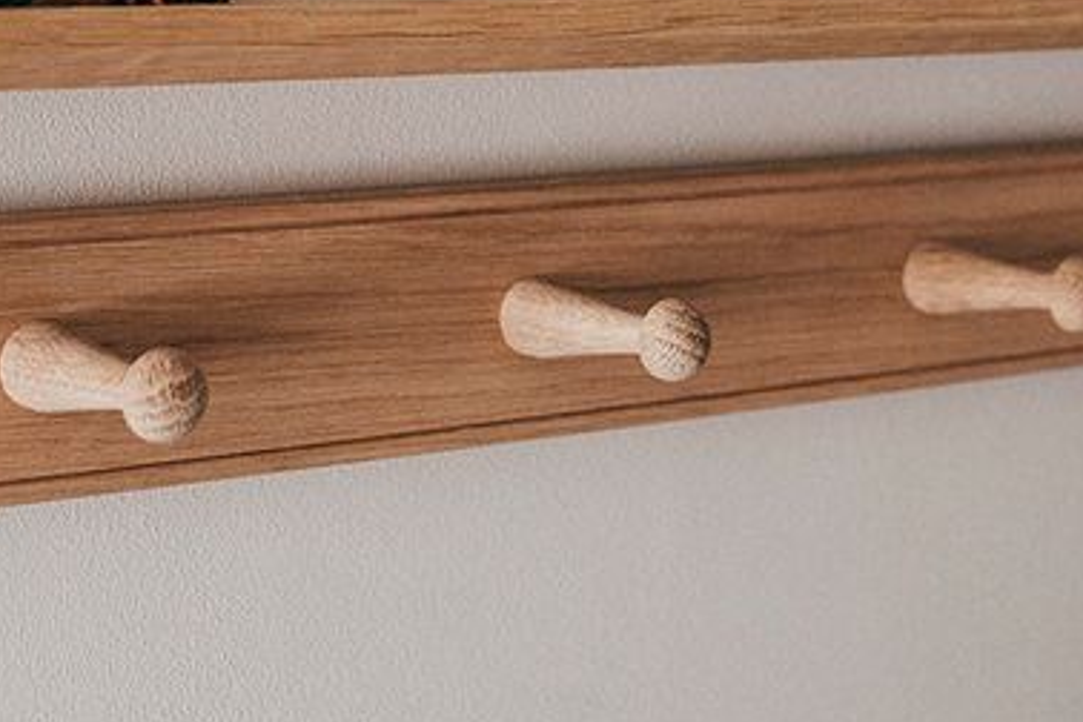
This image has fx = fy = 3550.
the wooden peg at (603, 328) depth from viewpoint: 37.1 inches
